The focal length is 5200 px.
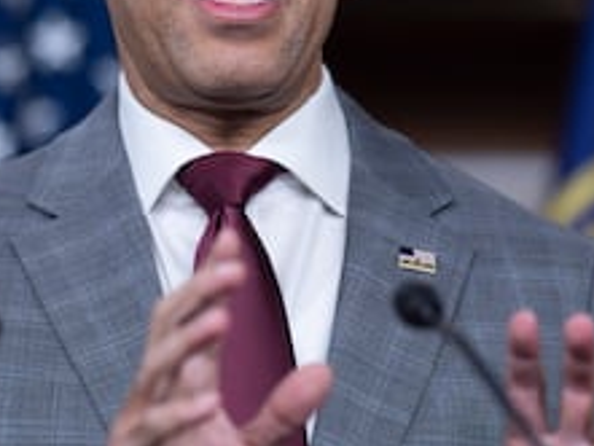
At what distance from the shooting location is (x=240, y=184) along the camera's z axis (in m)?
4.26

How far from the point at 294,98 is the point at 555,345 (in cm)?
34

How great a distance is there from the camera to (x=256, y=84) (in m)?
4.26

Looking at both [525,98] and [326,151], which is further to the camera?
[525,98]

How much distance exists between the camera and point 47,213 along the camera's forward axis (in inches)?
169

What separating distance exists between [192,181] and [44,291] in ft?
0.64

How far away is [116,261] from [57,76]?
134 inches

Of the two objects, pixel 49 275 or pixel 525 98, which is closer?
pixel 49 275

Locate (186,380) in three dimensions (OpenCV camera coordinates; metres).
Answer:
(-0.07, 0.10, 3.37)

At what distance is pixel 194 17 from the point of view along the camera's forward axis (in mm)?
4255

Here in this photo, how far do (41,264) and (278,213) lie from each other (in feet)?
0.76

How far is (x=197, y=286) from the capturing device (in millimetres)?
3280

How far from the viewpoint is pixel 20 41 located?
7.61 meters

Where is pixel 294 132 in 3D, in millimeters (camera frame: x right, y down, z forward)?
(-2, -76, 4359)

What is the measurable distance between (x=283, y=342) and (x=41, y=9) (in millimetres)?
3550

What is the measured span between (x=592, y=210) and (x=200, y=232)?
10.3ft

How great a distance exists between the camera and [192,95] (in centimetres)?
432

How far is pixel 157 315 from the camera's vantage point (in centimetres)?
333

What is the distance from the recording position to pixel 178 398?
3354mm

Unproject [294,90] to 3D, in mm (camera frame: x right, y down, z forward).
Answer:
(-2, -111, 4354)
